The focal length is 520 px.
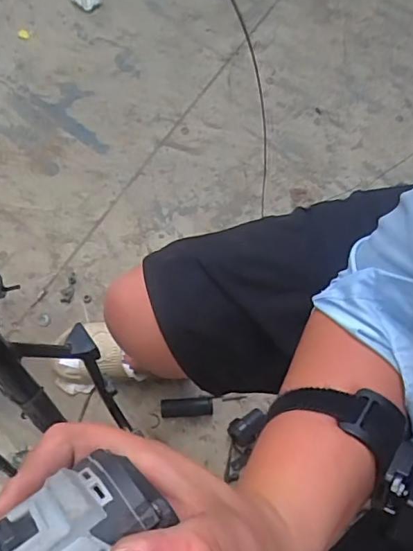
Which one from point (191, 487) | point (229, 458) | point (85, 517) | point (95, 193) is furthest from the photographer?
point (95, 193)

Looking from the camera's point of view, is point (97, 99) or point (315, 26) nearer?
point (97, 99)

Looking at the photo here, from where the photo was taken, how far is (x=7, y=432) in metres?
0.935

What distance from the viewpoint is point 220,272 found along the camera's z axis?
479 mm

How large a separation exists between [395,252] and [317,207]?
0.224 m

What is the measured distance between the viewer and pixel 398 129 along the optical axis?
4.010 ft

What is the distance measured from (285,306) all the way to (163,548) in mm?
333

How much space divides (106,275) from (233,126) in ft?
1.497

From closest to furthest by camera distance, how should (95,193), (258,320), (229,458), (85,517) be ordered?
1. (85,517)
2. (258,320)
3. (229,458)
4. (95,193)

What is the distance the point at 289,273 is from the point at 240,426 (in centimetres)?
52.3

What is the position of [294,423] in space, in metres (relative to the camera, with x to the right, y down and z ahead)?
(0.050, 0.086, 0.294)

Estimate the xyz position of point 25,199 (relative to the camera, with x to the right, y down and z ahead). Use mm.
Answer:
(-396, -163, 1122)

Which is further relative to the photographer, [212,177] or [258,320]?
[212,177]

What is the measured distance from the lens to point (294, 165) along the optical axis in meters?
1.180

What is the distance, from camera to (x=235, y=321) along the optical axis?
1.564 ft

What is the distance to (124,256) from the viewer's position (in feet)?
3.587

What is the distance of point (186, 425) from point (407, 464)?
0.691 m

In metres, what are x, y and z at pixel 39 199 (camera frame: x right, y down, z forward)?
(-0.366, -0.163, 1.125)

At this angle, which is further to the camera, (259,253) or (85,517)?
(259,253)

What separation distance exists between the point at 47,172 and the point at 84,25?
1.344 feet

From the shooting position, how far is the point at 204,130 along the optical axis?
1.212 meters

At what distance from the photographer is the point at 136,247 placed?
1.103 metres

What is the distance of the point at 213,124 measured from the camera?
1222 millimetres
